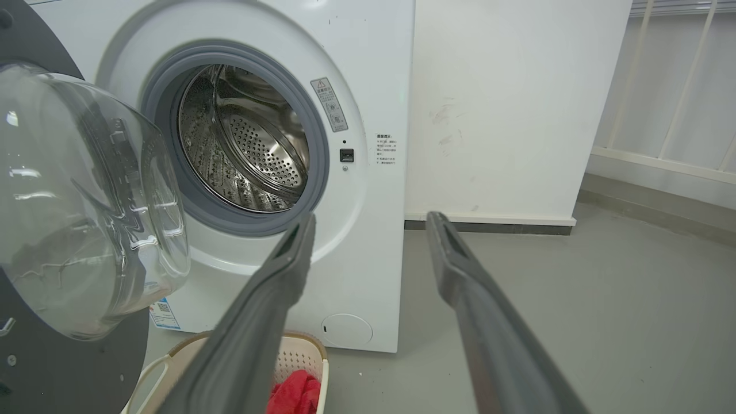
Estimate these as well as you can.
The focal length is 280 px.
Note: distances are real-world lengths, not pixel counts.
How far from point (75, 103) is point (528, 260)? Straight-line distance, point (528, 260) to point (75, 103): 114.4 cm.
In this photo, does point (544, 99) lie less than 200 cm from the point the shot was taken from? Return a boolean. True
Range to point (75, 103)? The camera depth at point (75, 103) is 24.8 cm.
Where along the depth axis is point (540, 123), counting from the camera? Point (540, 123) has a depth from the camera of 94.5 cm.
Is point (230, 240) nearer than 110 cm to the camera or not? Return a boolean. True
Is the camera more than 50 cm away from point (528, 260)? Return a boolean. True
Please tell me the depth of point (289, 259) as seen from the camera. The photo places point (289, 259) at a depth of 9.2 cm.
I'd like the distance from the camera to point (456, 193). The range from the camera to point (456, 193) is 108.7 cm.
